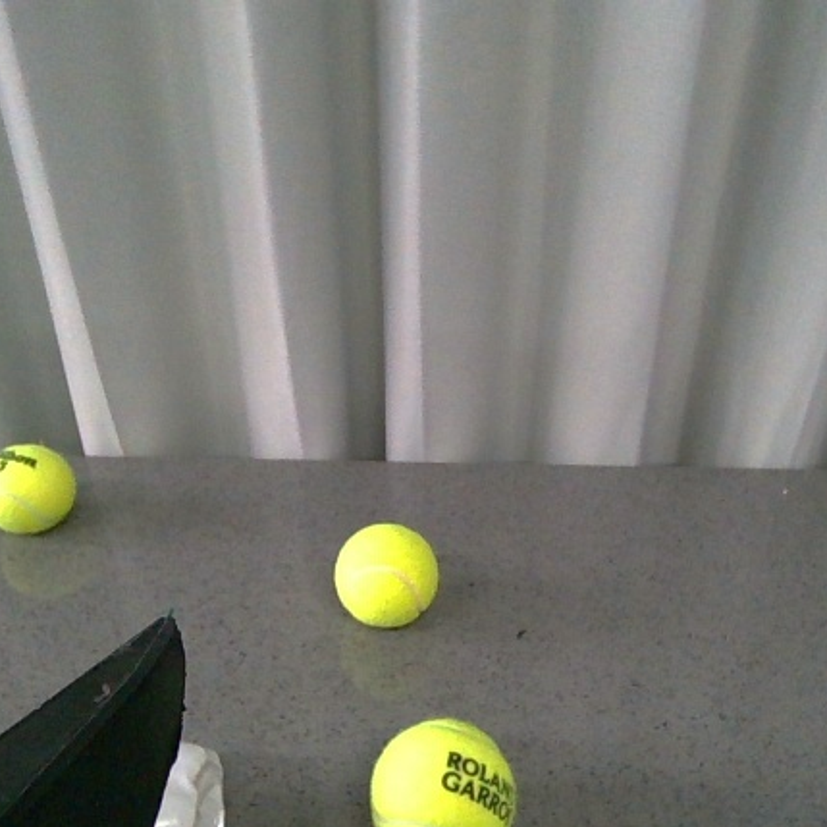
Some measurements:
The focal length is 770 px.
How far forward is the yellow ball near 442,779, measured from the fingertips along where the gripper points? ~5.7 in
